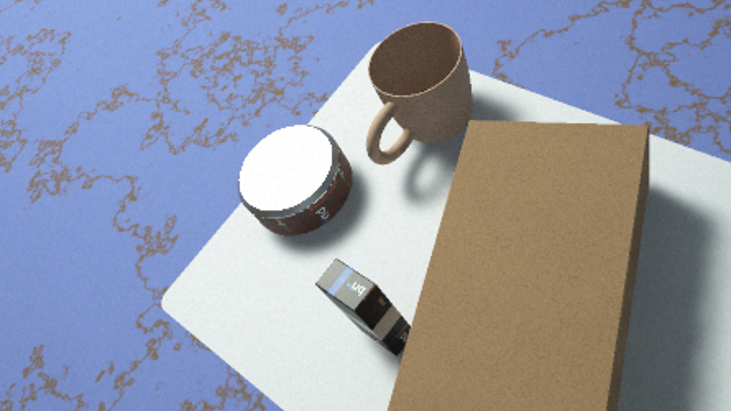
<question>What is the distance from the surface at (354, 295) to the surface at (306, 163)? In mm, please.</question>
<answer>154 mm</answer>
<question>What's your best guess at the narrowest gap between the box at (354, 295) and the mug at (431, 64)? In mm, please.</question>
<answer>100 mm</answer>
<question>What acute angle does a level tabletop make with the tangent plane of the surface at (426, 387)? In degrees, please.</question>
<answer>0°</answer>
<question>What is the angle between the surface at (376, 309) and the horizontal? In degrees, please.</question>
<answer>90°</answer>
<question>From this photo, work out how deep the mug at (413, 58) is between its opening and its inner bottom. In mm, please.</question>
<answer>60 mm</answer>
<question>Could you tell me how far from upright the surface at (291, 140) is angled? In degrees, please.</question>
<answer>90°</answer>
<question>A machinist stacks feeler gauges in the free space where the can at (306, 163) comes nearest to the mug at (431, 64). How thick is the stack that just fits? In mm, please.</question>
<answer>26 mm</answer>
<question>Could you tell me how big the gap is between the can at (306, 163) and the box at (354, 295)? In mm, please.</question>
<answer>86 mm</answer>
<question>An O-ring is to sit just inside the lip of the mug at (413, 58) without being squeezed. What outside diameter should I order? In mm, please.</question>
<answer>68 mm</answer>
